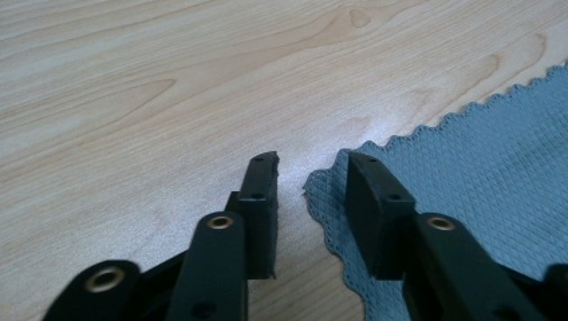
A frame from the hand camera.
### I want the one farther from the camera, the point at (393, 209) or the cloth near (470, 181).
The farther one is the cloth near (470, 181).

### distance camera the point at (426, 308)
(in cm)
Its depth is about 6.1 cm.

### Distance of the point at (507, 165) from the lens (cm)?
Roughly 11.9 cm.

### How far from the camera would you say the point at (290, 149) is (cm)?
The depth is 12.2 cm.

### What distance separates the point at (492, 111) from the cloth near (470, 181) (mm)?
40 mm or so.

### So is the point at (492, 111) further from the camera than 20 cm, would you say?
no

